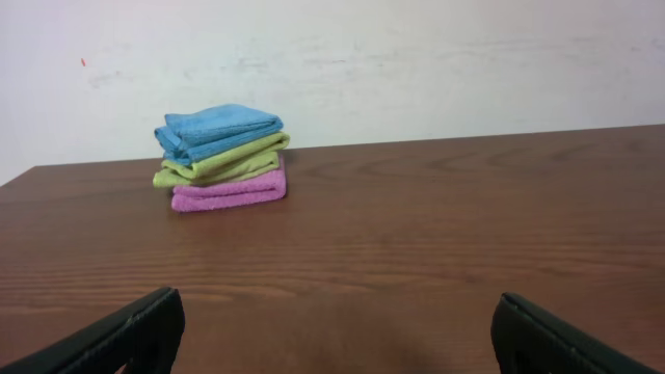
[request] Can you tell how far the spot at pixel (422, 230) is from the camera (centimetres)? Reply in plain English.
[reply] The spot at pixel (422, 230) is at a depth of 40 cm.
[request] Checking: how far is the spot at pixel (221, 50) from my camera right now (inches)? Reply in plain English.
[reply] Relative to the camera, the spot at pixel (221, 50) sits at a depth of 23 in.
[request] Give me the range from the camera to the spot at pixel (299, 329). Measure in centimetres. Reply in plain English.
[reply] In this image, the depth of the spot at pixel (299, 329) is roughly 29 cm.
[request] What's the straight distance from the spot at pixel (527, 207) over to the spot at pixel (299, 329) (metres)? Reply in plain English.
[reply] The distance from the spot at pixel (527, 207) to the spot at pixel (299, 329) is 0.32 m.
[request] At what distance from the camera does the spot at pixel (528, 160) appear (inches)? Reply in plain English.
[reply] The z-distance from the camera to the spot at pixel (528, 160) is 21 in.
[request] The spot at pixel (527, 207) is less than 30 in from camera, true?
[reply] yep
